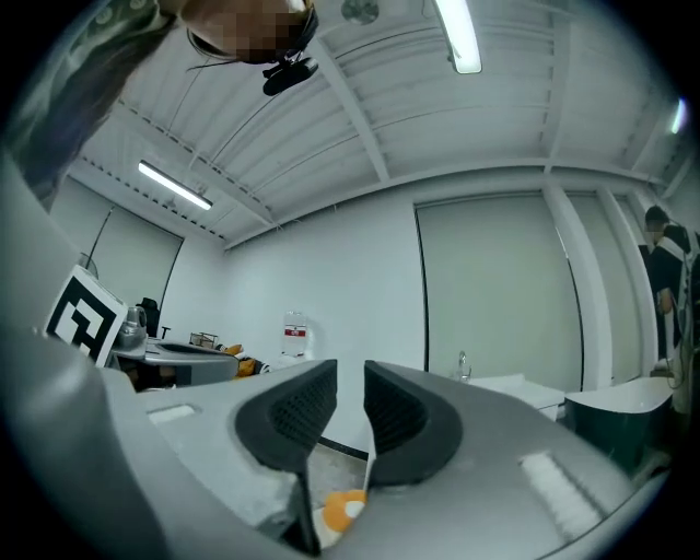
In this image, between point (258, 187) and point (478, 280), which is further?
point (258, 187)

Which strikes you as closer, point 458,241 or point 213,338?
point 458,241

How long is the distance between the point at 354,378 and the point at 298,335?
636mm

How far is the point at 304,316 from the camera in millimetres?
1541

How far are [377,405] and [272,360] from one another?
64.36 inches

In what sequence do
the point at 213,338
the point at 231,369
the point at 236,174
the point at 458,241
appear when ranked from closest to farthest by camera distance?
the point at 231,369 → the point at 458,241 → the point at 236,174 → the point at 213,338

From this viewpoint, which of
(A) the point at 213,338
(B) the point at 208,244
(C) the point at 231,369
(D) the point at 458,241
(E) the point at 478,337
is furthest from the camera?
(B) the point at 208,244

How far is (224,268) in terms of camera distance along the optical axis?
121.55 inches

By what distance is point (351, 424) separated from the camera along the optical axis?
1.146 m

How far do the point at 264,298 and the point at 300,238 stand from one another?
953 mm

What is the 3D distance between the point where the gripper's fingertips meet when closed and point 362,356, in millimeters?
1356

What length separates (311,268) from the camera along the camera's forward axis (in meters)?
1.884

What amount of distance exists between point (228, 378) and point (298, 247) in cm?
208.6

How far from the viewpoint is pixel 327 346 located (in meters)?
1.493

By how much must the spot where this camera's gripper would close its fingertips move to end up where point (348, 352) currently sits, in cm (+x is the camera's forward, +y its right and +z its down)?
(128.4, -1.6, 57.3)

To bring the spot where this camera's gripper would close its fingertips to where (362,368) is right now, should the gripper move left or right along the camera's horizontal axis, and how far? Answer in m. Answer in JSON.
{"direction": "right", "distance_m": 0.104}

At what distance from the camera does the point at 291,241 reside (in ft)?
7.271

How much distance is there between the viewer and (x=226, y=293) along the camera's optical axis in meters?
2.712

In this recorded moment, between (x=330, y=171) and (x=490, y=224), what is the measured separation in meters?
1.760

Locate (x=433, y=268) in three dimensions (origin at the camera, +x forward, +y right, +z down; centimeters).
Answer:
(140.7, 75.1, -12.2)

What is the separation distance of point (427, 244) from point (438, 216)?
1.177 ft

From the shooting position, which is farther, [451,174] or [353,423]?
[451,174]

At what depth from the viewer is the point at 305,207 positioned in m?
2.027

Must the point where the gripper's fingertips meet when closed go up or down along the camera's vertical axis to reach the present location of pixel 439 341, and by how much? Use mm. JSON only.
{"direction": "down", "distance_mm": 431}

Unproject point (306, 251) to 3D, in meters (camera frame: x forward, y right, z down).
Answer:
(2.011, -0.554, -0.387)

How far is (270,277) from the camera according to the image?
2.186 metres

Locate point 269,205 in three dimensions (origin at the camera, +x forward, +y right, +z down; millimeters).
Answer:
(2173, -1204, -1139)
